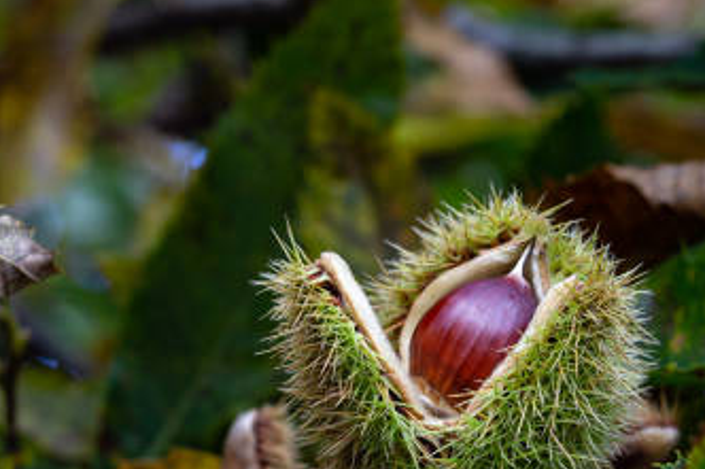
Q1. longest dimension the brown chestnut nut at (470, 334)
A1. Around 2.5 cm long.

